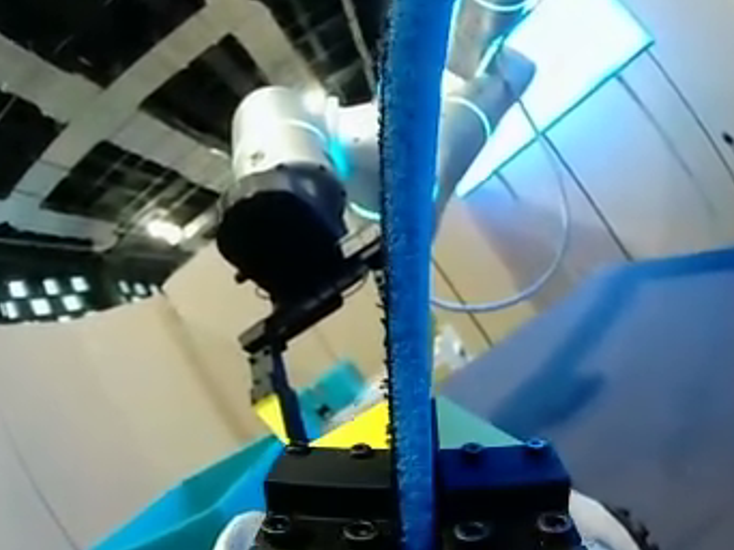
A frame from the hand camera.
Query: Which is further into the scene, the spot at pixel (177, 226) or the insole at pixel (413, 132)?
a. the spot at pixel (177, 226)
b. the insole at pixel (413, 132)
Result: a. the spot at pixel (177, 226)
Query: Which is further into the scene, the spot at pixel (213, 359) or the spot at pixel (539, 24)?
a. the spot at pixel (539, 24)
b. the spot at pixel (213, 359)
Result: b. the spot at pixel (213, 359)
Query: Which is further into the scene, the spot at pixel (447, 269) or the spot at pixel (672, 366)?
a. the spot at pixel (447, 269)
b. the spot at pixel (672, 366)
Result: a. the spot at pixel (447, 269)
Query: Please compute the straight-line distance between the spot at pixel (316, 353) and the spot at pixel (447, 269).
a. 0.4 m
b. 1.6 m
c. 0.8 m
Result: c. 0.8 m
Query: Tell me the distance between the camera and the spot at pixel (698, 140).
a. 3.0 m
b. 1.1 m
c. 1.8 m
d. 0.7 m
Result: c. 1.8 m
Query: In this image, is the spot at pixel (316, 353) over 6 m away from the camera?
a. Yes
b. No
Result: b. No
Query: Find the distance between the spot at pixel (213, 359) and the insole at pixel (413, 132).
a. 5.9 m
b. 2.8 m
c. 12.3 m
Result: b. 2.8 m
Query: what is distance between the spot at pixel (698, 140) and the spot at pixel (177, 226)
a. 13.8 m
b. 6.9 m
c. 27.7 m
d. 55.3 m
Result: b. 6.9 m
